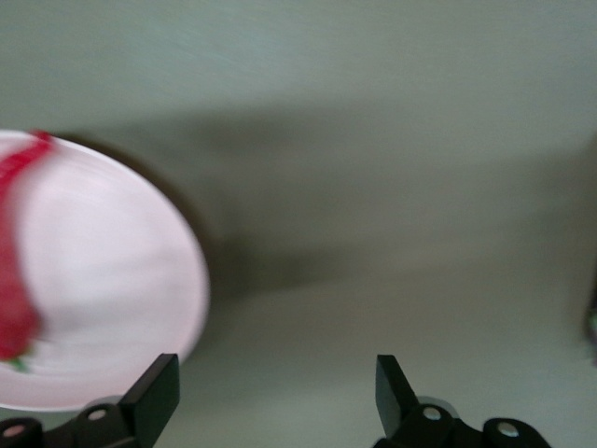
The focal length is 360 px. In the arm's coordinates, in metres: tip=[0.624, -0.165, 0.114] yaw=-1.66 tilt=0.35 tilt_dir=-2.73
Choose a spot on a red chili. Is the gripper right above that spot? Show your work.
Red chili: at (20, 316)
Where the gripper would land: (259, 249)
Gap right in the image ~ -0.162 m
Gap up in the image ~ -0.022 m
Image right, in the arm's axes = (cos(yaw), sin(yaw)) = (cos(-1.66), sin(-1.66)) = (-0.089, -0.996)
Image up, in the arm's axes = (-sin(yaw), cos(yaw)) = (0.996, -0.089)
Move = gap right * image right + gap up * image up = -0.162 * (-0.089, -0.996) + (-0.022) * (0.996, -0.089) = (-0.007, 0.163) m
Target = tip + move = (0.624, -0.165) + (-0.007, 0.163) = (0.617, -0.002) m
Distance to move = sqrt((-0.007)**2 + 0.163**2) = 0.163 m
Lined up (within 0.02 m)? 0.163 >= 0.02, so no
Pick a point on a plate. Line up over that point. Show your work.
Plate: at (110, 256)
Where the gripper would land: (259, 249)
Gap right in the image ~ -0.103 m
Gap up in the image ~ 0.009 m
Image right, in the arm's axes = (cos(yaw), sin(yaw)) = (cos(-1.66), sin(-1.66)) = (-0.089, -0.996)
Image up, in the arm's axes = (-sin(yaw), cos(yaw)) = (0.996, -0.089)
Move = gap right * image right + gap up * image up = -0.103 * (-0.089, -0.996) + 0.009 * (0.996, -0.089) = (0.018, 0.102) m
Target = tip + move = (0.624, -0.165) + (0.018, 0.102) = (0.642, -0.063) m
Distance to move = sqrt(0.018**2 + 0.102**2) = 0.104 m
Lined up before the move (within 0.02 m)? 0.104 >= 0.02, so no
